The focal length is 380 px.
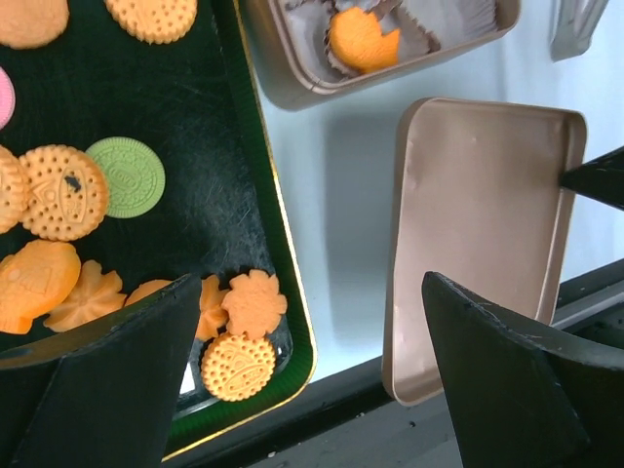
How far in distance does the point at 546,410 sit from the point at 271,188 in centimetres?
19.6

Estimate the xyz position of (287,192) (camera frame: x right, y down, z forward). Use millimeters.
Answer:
(-20, -31, 267)

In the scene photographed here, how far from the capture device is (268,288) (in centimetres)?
25.0

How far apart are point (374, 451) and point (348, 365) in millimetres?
83

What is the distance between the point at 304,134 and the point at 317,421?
0.221 metres

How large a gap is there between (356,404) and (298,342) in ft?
0.294

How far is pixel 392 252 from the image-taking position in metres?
0.226

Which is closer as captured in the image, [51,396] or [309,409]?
[51,396]

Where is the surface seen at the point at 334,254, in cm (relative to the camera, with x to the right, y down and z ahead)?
(1.5, 1.4, 28.8)

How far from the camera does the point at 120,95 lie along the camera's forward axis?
8.47 inches

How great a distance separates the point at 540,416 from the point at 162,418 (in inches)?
3.90

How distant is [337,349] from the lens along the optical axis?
0.298m

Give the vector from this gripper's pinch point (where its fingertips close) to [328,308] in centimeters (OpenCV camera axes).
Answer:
(1.2, 3.7, 14.1)

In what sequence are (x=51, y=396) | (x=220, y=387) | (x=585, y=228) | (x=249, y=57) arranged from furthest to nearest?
1. (x=585, y=228)
2. (x=220, y=387)
3. (x=249, y=57)
4. (x=51, y=396)

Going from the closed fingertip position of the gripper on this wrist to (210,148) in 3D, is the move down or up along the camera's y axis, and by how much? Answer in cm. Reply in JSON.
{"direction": "up", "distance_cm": 7.3}

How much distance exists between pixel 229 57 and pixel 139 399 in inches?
7.99

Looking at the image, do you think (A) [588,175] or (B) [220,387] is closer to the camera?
(B) [220,387]

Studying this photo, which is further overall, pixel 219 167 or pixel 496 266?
pixel 496 266

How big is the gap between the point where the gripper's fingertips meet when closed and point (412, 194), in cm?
10.9

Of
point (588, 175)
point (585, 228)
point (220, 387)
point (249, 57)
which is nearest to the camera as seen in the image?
point (249, 57)

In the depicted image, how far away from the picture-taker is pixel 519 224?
283 millimetres

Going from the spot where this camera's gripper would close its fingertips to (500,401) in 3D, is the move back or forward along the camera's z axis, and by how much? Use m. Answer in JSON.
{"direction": "back", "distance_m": 0.062}

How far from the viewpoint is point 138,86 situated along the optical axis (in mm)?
219

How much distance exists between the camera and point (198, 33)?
0.754ft

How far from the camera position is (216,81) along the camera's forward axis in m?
0.237

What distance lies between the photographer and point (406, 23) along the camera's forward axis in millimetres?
274

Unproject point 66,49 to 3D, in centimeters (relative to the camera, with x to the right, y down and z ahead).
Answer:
(-13.3, -10.1, 20.3)
